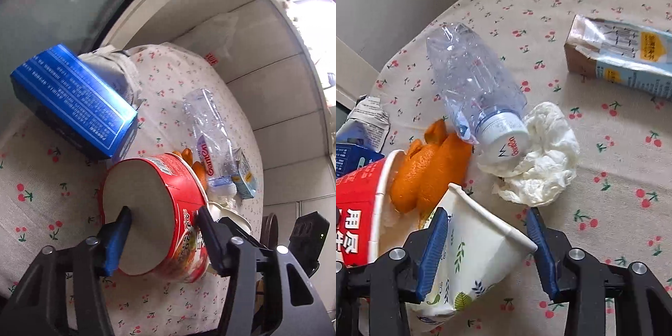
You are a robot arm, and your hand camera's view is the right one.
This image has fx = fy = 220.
> If you stretched a string from pixel (355, 28) straight to the crushed paper cup at (478, 254), how long would it be? Round it. Write numbers in words.
Forty-eight centimetres
> What's the range from the camera to the crushed paper cup at (478, 254)? Round it. Write numbers in words.
Ten centimetres
> Tell me how far into the scene pixel (653, 246) sits, measured from the camera. Round it. Write numbers in words.
Eleven centimetres
> How far does the camera sit from pixel (518, 140)? Round it. Write numbers in words.
Thirteen centimetres
> Which one is more distant from the lens: pixel (635, 201) or pixel (464, 160)?
Pixel (464, 160)
> Please tell me the depth of pixel (429, 25) as seen from the camera. Round it. Write numbers in words.
Thirty-two centimetres
> How far is pixel (405, 53) located from pixel (464, 160)? Round it. Write numbers in words.
Twenty-four centimetres
> Find the distance between pixel (518, 140) and pixel (653, 246). Round it. Write numbers in words.
Twelve centimetres
